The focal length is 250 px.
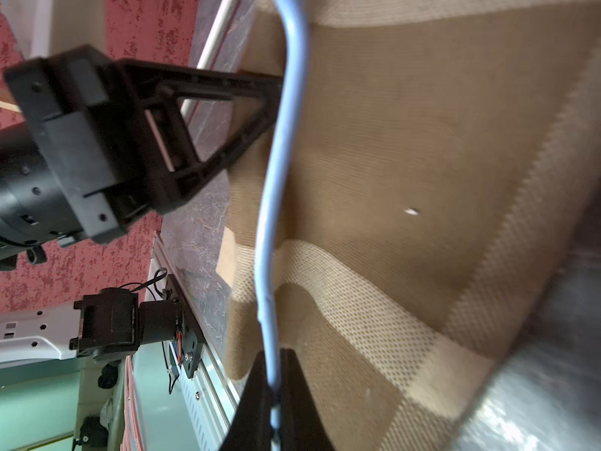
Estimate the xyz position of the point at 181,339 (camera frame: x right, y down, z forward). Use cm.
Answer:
(-19.5, 17.2, 39.3)

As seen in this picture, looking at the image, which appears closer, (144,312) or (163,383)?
(144,312)

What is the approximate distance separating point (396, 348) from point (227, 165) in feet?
0.401

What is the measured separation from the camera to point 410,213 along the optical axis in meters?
0.118

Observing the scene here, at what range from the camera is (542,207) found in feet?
0.311

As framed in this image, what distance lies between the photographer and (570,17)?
0.086 m

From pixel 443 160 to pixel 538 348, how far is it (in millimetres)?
79

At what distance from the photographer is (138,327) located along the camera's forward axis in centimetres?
36.3

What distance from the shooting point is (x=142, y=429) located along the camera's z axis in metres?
0.601

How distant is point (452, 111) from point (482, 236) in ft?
0.154

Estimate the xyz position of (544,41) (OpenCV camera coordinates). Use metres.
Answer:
(0.077, -0.055, 0.089)

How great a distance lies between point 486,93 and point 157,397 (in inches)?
26.89

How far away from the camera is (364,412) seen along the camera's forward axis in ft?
0.458

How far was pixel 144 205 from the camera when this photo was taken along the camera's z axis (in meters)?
0.118

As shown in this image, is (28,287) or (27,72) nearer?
(27,72)

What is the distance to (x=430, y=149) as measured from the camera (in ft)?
0.361

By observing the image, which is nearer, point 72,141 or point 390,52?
point 72,141

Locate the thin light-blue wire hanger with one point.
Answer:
(267, 195)
